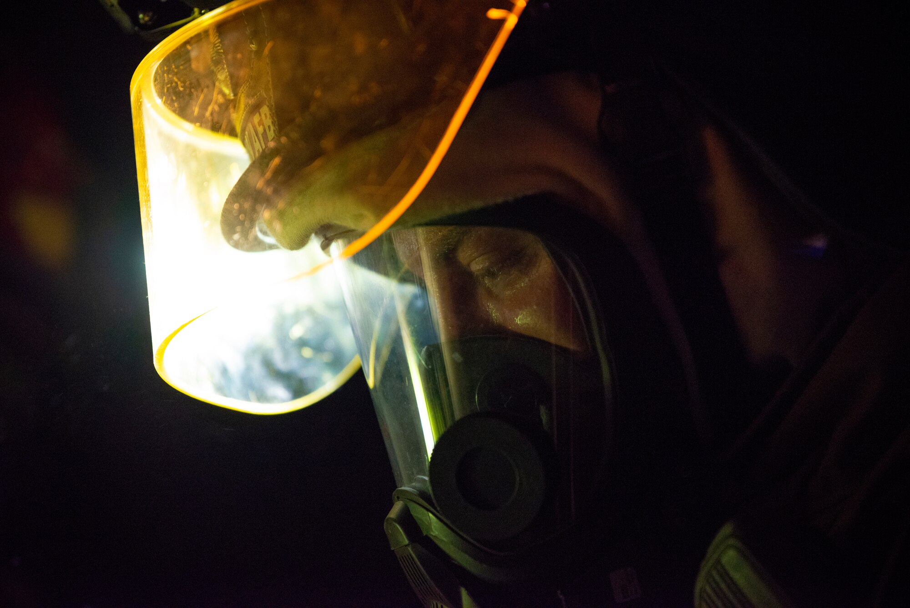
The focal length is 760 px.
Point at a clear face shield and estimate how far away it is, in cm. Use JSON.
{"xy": [482, 373], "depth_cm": 36.5}
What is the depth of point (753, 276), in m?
0.341
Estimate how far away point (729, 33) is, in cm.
33.4
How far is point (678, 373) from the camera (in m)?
0.357
